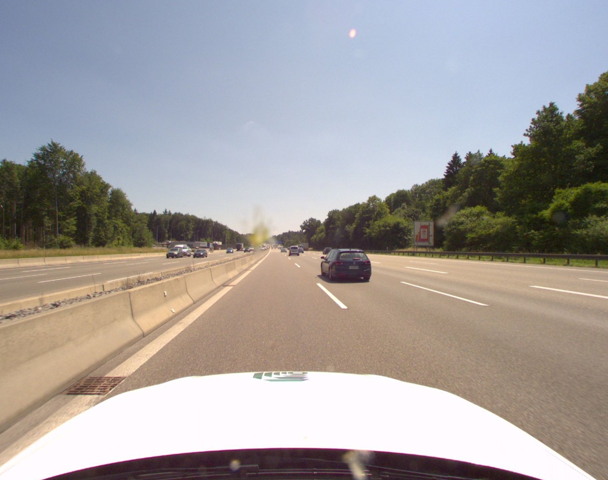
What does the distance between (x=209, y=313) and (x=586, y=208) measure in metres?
35.3

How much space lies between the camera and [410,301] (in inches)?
373

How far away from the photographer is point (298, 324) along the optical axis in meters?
6.65

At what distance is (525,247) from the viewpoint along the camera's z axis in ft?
114

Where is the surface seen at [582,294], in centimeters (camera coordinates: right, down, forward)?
(810, 159, 1061)

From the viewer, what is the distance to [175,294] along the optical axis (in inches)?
315

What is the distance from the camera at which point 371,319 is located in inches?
278

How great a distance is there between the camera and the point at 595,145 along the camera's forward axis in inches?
1478

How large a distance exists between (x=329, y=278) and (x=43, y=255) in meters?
41.3

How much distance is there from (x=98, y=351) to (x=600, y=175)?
151ft

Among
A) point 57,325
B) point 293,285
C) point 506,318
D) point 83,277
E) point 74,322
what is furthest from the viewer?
point 83,277

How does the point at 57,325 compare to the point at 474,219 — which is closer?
the point at 57,325

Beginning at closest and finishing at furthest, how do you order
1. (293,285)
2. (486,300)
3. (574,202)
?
1. (486,300)
2. (293,285)
3. (574,202)

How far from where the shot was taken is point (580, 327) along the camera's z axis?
6507mm

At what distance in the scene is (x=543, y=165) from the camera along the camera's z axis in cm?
3965

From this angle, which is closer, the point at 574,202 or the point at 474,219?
the point at 574,202

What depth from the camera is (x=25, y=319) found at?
372 centimetres

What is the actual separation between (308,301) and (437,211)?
72417 millimetres

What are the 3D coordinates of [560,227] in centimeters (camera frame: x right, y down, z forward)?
(2240, -107, 3178)

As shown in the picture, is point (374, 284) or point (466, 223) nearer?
point (374, 284)

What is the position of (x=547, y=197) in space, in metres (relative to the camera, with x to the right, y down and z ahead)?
(27.37, -4.80, 40.89)

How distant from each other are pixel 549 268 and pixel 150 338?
22546 mm

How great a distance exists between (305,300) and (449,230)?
44.3 m
